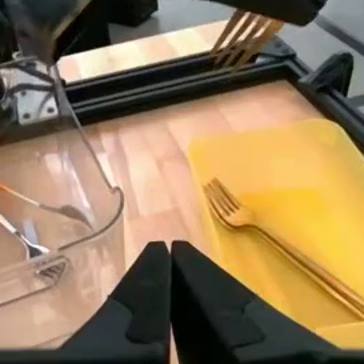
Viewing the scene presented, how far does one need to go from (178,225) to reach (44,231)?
0.12 m

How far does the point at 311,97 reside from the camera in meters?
0.51

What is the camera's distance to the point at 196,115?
512 mm

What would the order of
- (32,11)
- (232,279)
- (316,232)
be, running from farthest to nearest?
1. (316,232)
2. (32,11)
3. (232,279)

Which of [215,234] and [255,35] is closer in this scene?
[255,35]

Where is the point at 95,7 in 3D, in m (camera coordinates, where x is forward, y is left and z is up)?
(0.187, 0.038, 0.076)

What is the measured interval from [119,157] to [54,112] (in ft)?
0.33

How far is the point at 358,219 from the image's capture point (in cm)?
36.0

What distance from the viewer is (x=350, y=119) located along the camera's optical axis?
1.528 feet

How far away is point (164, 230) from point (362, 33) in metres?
2.40

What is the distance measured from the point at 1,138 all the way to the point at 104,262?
22.2 centimetres

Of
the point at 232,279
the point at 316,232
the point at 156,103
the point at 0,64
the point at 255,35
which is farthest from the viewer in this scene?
the point at 156,103

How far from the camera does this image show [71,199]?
1.364 feet

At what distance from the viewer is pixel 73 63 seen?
0.63m

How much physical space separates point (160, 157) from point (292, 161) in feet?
0.43

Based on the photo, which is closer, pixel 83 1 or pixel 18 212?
pixel 83 1

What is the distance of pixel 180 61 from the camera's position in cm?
57.0

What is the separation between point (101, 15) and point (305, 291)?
24.6 centimetres

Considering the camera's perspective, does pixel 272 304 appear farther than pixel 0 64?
No

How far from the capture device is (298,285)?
338mm

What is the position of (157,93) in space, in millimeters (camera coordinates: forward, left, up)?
(521, 30, 105)

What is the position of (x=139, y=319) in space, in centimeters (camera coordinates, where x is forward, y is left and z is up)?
(6.6, 0.7, -2.1)

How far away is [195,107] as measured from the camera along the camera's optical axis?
0.52 m
